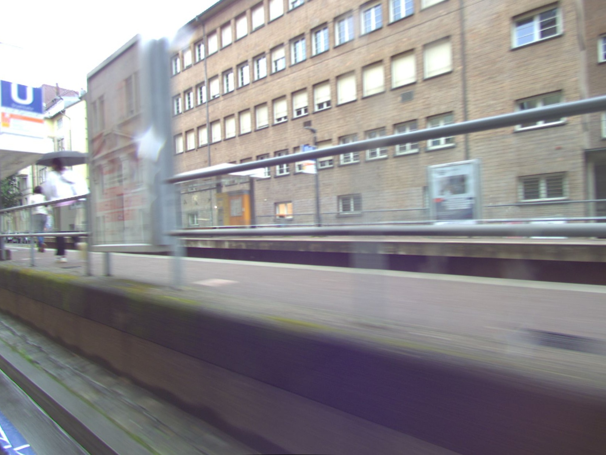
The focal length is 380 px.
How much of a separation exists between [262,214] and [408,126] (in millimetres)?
1025

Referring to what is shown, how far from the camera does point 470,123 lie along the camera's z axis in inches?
63.3

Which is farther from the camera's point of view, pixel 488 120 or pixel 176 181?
pixel 176 181

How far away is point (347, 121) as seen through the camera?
1896 mm

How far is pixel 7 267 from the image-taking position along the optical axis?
5.59 m

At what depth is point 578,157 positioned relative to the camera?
14.8 metres

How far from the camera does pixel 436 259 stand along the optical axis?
10.3 m

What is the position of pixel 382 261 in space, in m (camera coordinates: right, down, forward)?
(2.35, 0.97, 11.28)

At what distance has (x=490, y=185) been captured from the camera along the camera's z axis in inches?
62.4

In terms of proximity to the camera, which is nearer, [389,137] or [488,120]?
[488,120]

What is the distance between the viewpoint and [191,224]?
9.36 ft

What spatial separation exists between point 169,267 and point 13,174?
11.5 metres

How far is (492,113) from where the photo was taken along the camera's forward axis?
1.51m

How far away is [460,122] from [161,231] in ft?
8.05

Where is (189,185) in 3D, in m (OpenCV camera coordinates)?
(-0.87, -0.32, 2.86)

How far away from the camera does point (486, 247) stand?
8.79 m

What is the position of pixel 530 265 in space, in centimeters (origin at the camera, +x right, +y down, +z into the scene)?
(519, 84, 882)

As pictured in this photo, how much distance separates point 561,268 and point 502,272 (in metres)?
1.18

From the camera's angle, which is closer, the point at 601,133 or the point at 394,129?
the point at 394,129

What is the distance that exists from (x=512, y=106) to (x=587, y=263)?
860 centimetres

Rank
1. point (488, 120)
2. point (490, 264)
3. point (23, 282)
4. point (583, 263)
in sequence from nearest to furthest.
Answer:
point (488, 120) < point (23, 282) < point (583, 263) < point (490, 264)

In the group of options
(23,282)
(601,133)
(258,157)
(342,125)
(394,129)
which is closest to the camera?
(394,129)

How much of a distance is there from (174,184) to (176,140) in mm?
459
